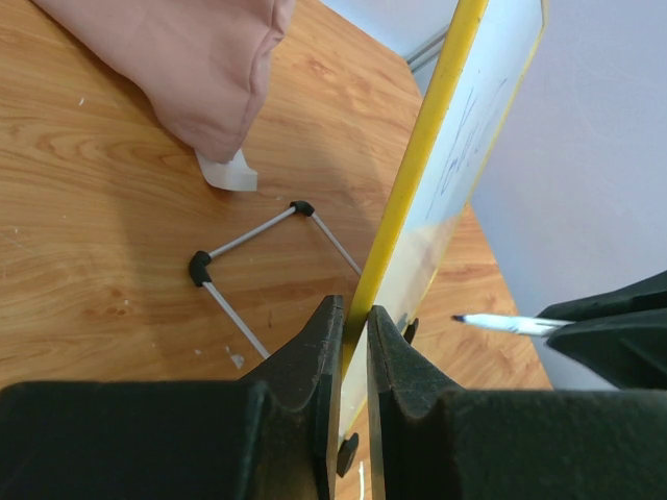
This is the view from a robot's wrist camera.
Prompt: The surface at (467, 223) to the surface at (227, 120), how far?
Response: I get 54.1 centimetres.

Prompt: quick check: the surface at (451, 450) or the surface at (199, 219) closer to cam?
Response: The surface at (451, 450).

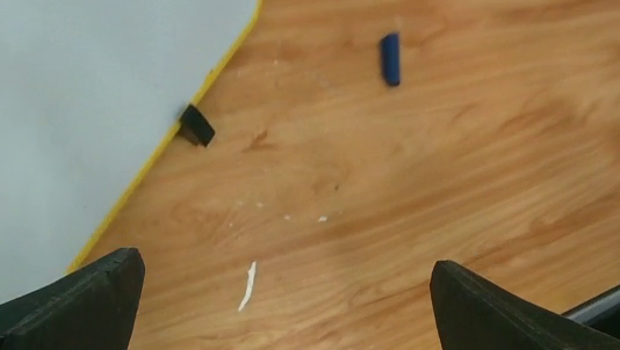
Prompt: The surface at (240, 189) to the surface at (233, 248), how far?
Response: I get 4.1 centimetres.

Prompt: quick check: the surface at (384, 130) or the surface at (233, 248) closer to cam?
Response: The surface at (233, 248).

